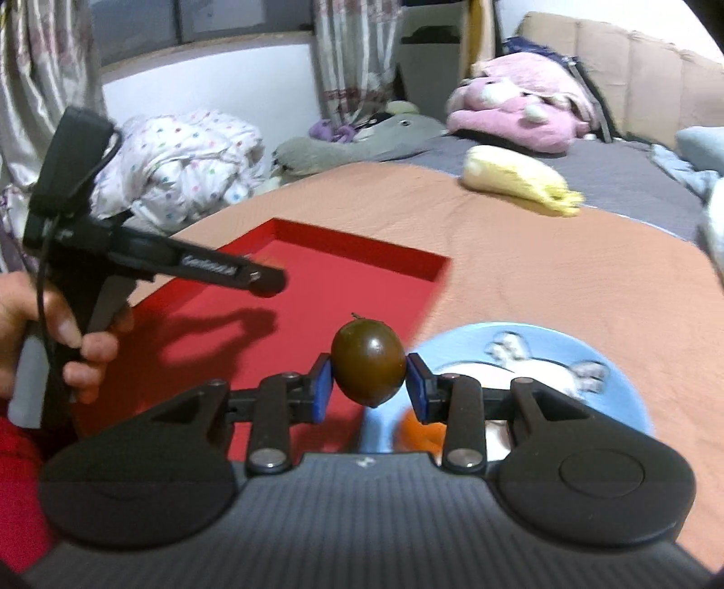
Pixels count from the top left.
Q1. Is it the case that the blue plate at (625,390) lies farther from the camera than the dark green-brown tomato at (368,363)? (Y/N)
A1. Y

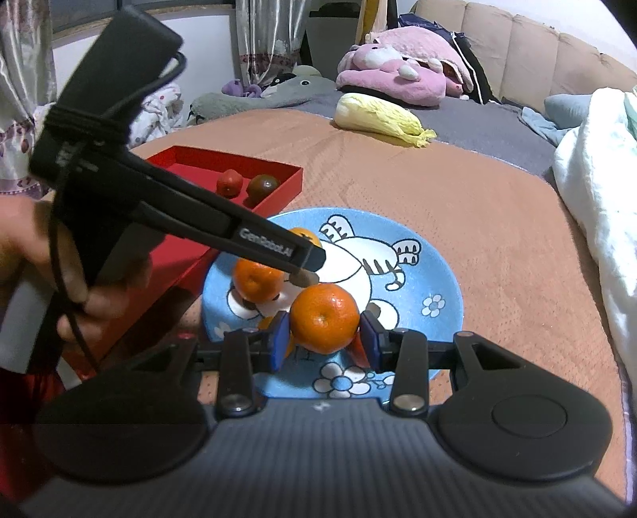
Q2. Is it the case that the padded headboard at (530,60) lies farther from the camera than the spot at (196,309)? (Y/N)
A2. Y

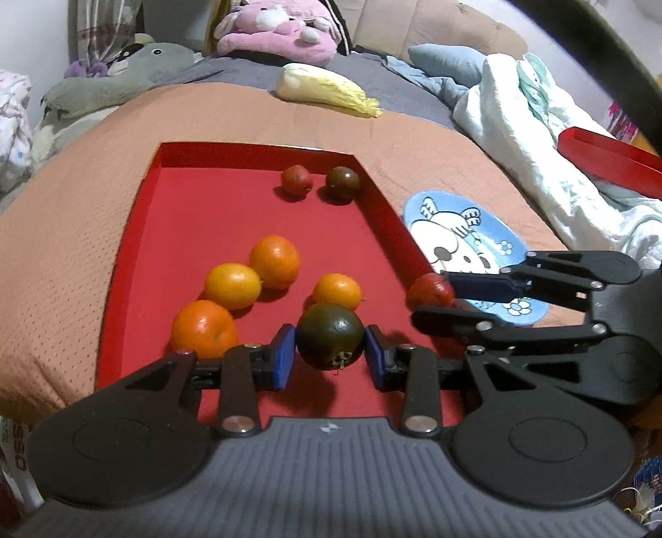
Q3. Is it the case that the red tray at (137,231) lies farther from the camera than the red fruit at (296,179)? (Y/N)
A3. N

